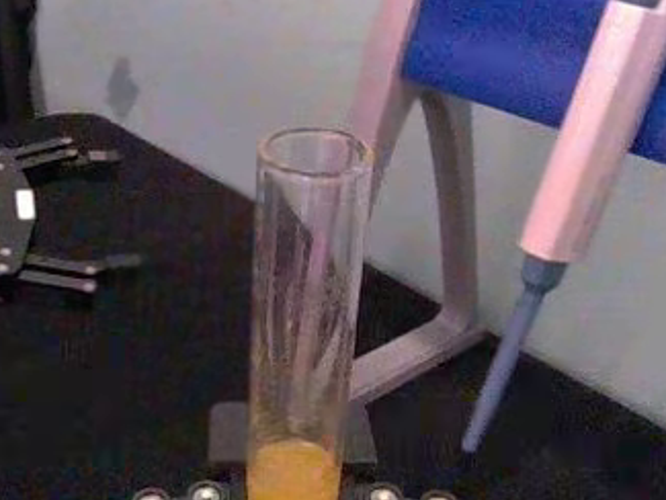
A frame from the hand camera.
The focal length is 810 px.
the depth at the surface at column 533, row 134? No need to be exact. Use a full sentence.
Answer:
The surface at column 533, row 134 has a depth from the camera of 20 inches.
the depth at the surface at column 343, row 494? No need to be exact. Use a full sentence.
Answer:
The surface at column 343, row 494 has a depth from the camera of 6 inches.
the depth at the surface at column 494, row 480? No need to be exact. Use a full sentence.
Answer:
The surface at column 494, row 480 has a depth from the camera of 18 inches.
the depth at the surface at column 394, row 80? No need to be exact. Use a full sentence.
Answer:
The surface at column 394, row 80 has a depth from the camera of 16 inches.
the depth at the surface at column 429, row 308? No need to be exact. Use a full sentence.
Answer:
The surface at column 429, row 308 has a depth from the camera of 23 inches.
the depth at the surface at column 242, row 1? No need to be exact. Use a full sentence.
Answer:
The surface at column 242, row 1 has a depth from the camera of 26 inches.
